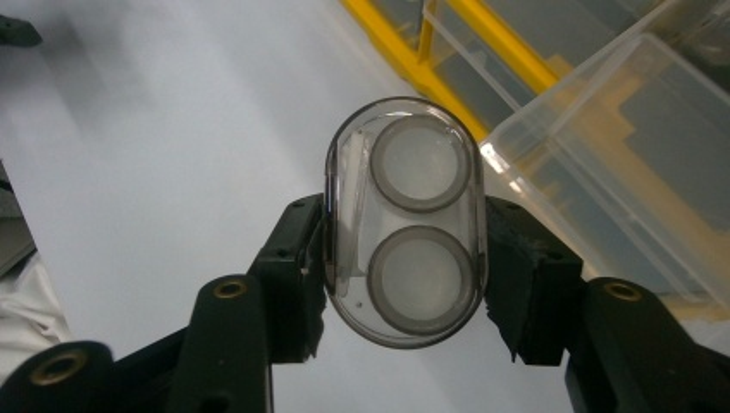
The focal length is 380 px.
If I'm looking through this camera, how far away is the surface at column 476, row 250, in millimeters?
84 millimeters
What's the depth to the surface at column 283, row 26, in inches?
14.4 inches
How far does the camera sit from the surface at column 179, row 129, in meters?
0.338 meters
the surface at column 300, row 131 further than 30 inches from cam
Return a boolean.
false
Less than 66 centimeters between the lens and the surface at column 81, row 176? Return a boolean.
true
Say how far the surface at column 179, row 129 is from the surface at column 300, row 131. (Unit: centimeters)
11.0 centimeters
